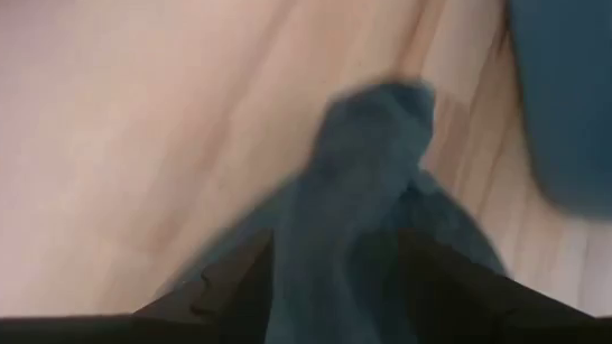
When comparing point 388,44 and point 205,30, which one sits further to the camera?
point 388,44

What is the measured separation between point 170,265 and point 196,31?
12.5 cm

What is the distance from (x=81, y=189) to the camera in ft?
0.558

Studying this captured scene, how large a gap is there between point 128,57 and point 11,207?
8.9cm

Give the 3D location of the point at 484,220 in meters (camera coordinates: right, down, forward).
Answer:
(0.116, 0.031, 0.233)

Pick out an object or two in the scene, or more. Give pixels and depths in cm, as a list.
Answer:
- hat [349,189]: 14.7 cm

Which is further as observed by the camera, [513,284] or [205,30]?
[205,30]

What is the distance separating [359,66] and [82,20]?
0.153 metres

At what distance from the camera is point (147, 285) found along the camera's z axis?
0.560ft

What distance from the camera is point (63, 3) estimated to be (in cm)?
18.4

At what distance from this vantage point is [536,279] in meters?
0.238

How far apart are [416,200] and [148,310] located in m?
0.169

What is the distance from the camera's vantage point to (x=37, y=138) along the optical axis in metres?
0.169

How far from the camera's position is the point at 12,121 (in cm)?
16.7

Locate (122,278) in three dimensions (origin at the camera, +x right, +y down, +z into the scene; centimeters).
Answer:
(-8.6, 5.0, 16.8)

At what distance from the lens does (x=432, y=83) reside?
0.241m

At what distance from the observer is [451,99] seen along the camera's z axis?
0.243 m

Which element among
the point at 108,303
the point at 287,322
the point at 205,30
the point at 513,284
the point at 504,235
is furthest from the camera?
the point at 504,235
